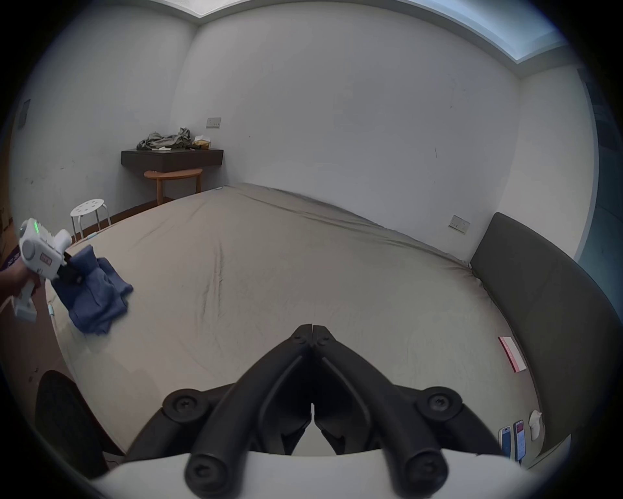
Point 346,312 — depth?
0.5 meters
If you measured straight from point 218,114 to point 329,275 with a ruler, what would you get?
1.7 meters
Find the real distance, not the image one, between point 254,159 and point 346,312.
1.4 meters
